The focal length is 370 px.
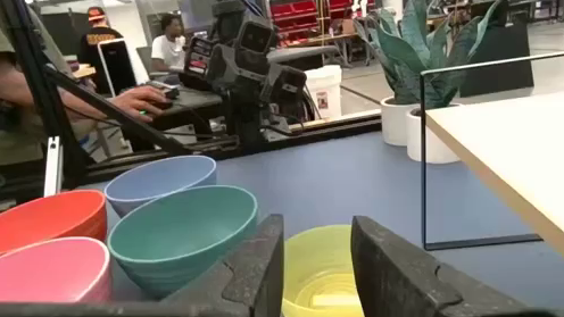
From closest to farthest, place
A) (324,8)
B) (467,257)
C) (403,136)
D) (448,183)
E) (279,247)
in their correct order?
(279,247) → (467,257) → (448,183) → (403,136) → (324,8)

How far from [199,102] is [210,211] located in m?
0.775

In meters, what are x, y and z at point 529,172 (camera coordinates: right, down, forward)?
(0.126, 0.007, 0.186)

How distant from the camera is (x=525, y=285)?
1.037ft

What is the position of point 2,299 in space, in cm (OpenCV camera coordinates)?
(-26.6, 13.4, 34.3)

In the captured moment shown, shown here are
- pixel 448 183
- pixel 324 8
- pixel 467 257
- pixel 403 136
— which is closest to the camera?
pixel 467 257

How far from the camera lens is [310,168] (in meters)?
0.650

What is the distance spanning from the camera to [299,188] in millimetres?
586

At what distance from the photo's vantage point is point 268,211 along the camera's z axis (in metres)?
0.526

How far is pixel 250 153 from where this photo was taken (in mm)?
785

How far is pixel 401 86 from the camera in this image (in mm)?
627

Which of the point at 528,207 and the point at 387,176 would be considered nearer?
the point at 528,207

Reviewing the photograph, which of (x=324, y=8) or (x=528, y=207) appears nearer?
(x=528, y=207)

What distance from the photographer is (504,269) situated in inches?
13.27

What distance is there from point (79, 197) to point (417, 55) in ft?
1.777

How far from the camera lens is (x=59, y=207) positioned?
503 mm

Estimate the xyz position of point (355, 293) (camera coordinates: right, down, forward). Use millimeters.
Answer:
(68, 126, 339)

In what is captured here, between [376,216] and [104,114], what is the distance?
595 mm

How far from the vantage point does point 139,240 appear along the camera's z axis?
41.7cm

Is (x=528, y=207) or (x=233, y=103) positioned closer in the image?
(x=528, y=207)

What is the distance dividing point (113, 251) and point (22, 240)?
0.222 metres

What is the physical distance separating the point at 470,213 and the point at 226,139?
1.753 feet

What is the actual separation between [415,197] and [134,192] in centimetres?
40.9
